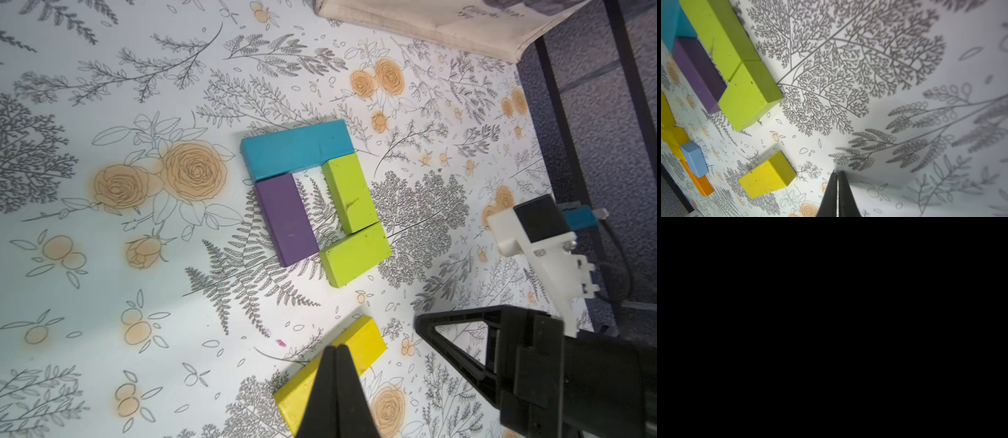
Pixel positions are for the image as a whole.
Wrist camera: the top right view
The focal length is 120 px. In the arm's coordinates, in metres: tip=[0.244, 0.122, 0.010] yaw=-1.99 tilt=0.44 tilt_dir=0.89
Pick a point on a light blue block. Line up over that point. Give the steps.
Light blue block: at (695, 159)
Going straight down, the gripper lands at: (838, 175)
Error right in the image ≈ -0.267 m
Error up in the image ≈ -0.071 m, ignoring height (the point only appears above the landing spot because of the viewpoint)
Image right, in the arm's axes = (cos(yaw), sin(yaw)) = (cos(-1.99), sin(-1.99)) = (-0.407, -0.913)
Image up, in the arm's axes = (-sin(yaw), cos(yaw)) = (0.913, -0.407)
Move = error right × image right + error up × image up = -0.267 × (-0.407, -0.913) + (-0.071) × (0.913, -0.407) = (0.044, 0.273) m
New position = tip + move = (0.244, 0.122) + (0.044, 0.273) = (0.288, 0.395) m
Distance to move = √(0.044² + 0.273²) = 0.277 m
Lined up before moving (within 0.02 m)? 0.277 ≥ 0.02, so no
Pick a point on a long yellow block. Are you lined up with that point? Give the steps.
Long yellow block: at (767, 175)
Going straight down, the gripper lands at: (838, 175)
Error right in the image ≈ -0.068 m
Error up in the image ≈ -0.016 m
Image right, in the arm's axes = (cos(yaw), sin(yaw)) = (cos(-1.99), sin(-1.99)) = (-0.407, -0.913)
Image up, in the arm's axes = (-sin(yaw), cos(yaw)) = (0.913, -0.407)
Move = error right × image right + error up × image up = -0.068 × (-0.407, -0.913) + (-0.016) × (0.913, -0.407) = (0.013, 0.069) m
New position = tip + move = (0.244, 0.122) + (0.013, 0.069) = (0.257, 0.191) m
Distance to move = √(0.013² + 0.069²) = 0.070 m
Lined up (within 0.02 m)? 0.070 ≥ 0.02, so no
